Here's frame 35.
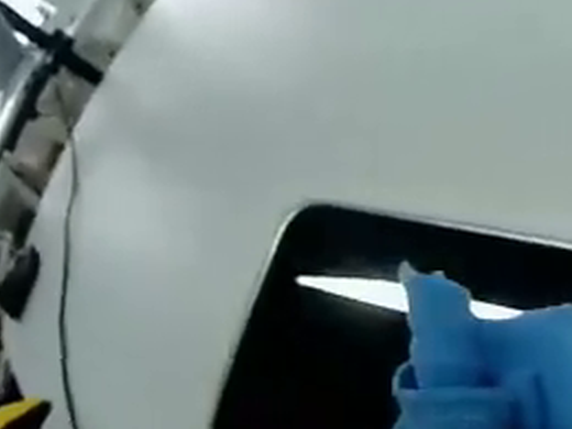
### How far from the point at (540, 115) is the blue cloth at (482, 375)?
0.108 m

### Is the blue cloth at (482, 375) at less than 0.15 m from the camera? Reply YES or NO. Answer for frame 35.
YES

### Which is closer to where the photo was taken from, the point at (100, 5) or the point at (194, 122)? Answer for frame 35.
the point at (194, 122)

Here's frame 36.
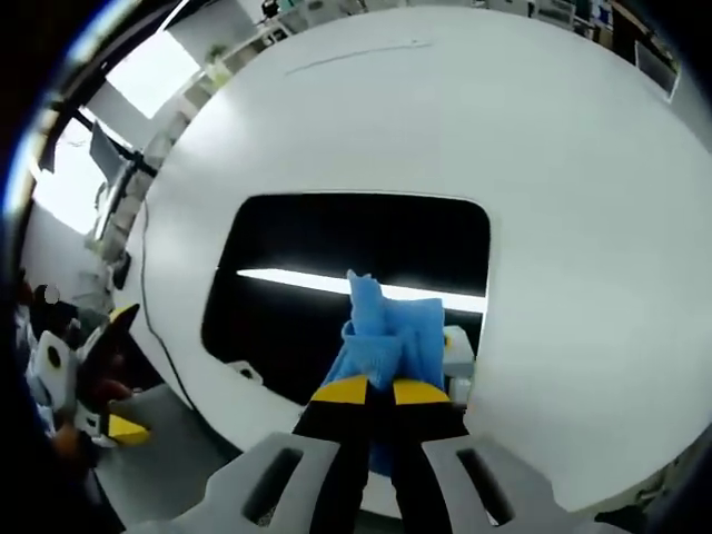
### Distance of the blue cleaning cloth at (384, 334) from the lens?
0.107 m

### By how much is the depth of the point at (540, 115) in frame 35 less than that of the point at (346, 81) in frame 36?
0.096 m

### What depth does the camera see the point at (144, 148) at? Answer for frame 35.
0.401 m

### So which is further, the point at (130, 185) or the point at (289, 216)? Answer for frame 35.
the point at (130, 185)

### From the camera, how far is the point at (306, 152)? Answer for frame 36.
0.215 m

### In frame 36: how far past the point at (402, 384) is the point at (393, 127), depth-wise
0.096 m

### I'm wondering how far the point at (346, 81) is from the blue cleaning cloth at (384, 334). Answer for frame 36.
0.333 m

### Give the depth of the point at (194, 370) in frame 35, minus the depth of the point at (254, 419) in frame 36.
0.080 m

